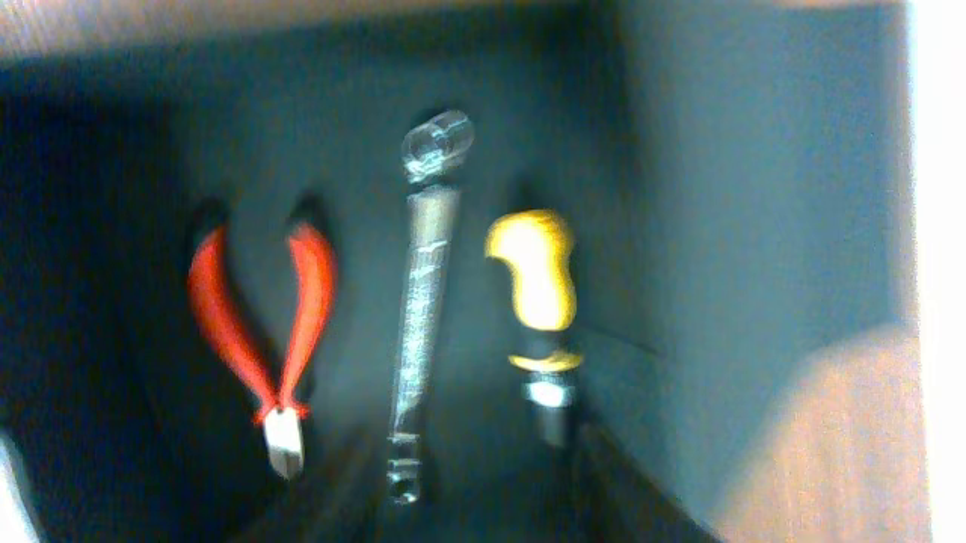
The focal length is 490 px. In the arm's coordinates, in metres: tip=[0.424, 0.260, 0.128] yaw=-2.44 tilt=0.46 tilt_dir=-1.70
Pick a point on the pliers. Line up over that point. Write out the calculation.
Pliers: at (307, 314)
Spot straight below the gripper: (378, 315)
Gap right in the image ≈ -0.029 m
Gap up in the image ≈ 0.003 m
Image right, in the arm's axes = (cos(yaw), sin(yaw)) = (cos(-2.44), sin(-2.44)) = (-0.764, -0.645)
Image up, in the arm's axes = (-sin(yaw), cos(yaw)) = (0.645, -0.764)
Move = gap right × image right + gap up × image up = -0.029 × (-0.764, -0.645) + 0.003 × (0.645, -0.764) = (0.024, 0.016) m
New position = tip + move = (0.424, 0.260) + (0.024, 0.016) = (0.448, 0.276) m
Distance to move = √(0.024² + 0.016²) = 0.029 m
Lined up before moving (within 0.02 m)? 0.029 ≥ 0.02, so no
